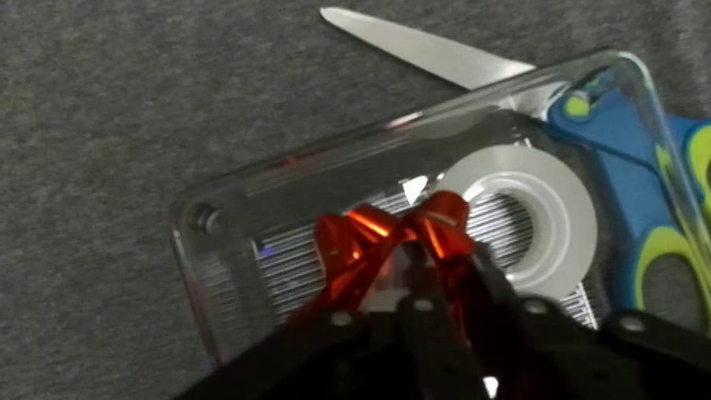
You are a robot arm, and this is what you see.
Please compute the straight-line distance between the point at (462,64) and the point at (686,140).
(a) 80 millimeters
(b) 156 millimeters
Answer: a
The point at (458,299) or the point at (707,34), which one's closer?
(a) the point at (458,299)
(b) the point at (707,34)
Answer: a
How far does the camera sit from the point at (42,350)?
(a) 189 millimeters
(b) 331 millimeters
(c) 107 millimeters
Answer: a
